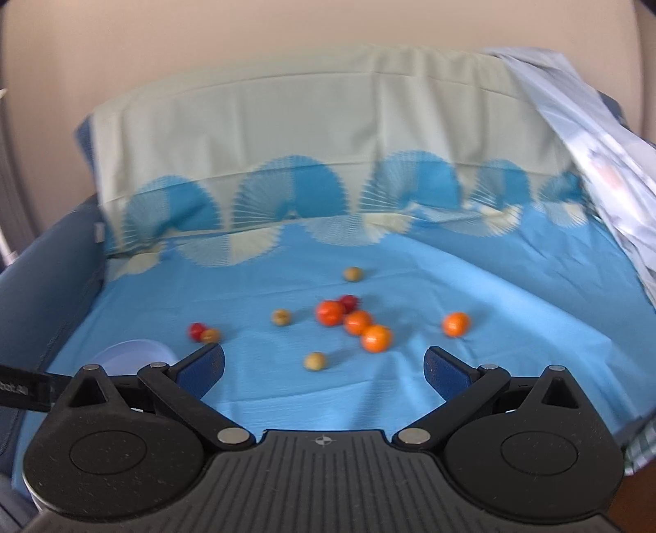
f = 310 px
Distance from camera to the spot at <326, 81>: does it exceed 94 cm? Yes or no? No.
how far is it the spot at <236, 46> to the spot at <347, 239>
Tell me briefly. 56 cm or so.
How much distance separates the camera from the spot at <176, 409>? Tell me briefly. The depth is 6 cm.
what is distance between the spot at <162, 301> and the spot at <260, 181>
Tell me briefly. Roughly 33 cm in a straight line.
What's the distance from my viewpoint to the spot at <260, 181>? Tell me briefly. Looks like 64 cm.
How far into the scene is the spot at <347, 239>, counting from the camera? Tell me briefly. It's roughly 62 cm from the lens.
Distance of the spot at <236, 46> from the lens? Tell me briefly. Estimated at 58 cm.
